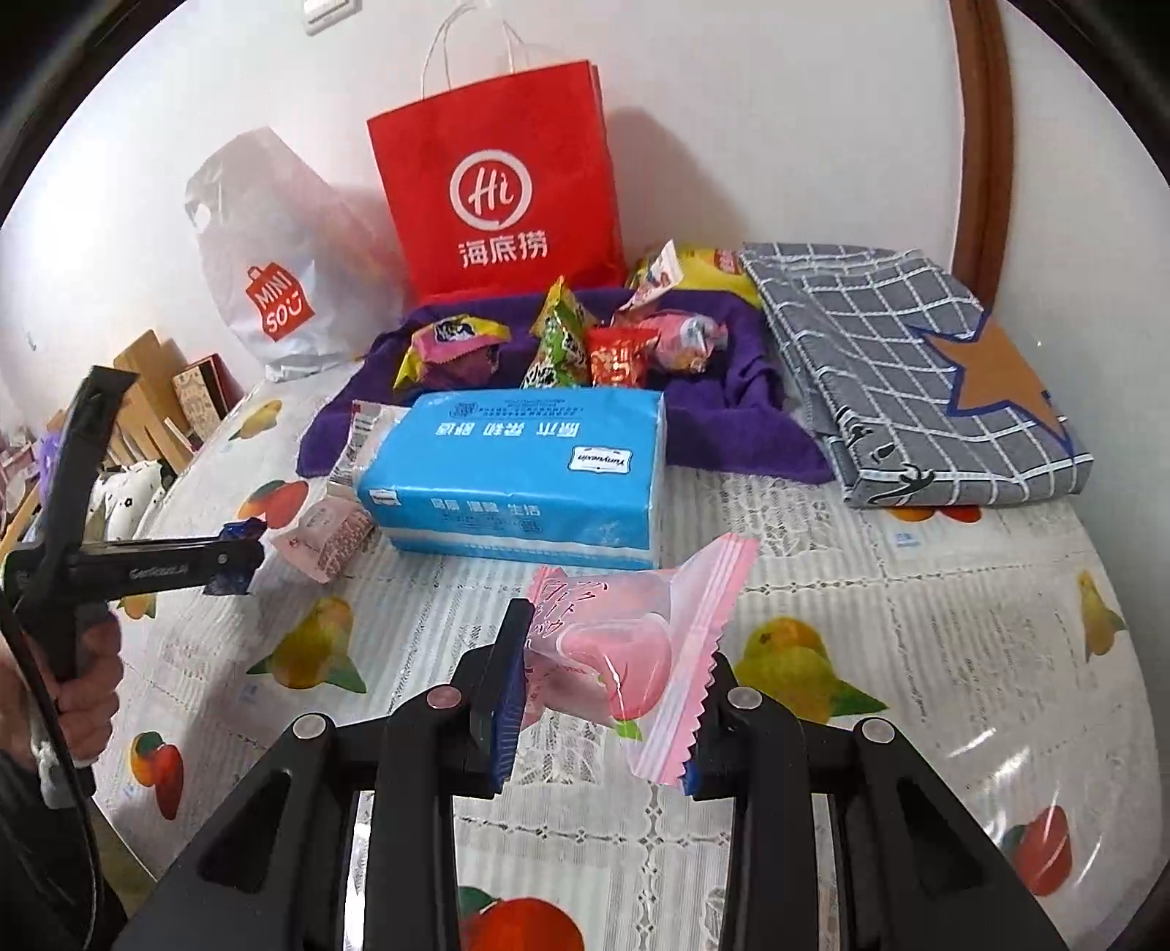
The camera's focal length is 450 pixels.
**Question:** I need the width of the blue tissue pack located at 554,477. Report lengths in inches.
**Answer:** roughly 3.6 in

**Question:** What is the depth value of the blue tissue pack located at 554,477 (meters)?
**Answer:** roughly 0.198 m

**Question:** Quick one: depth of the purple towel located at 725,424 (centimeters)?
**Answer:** roughly 25.3 cm

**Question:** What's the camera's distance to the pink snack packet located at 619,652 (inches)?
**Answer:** roughly 3.6 in

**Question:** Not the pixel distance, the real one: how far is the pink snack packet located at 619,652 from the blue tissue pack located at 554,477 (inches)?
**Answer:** roughly 4.6 in

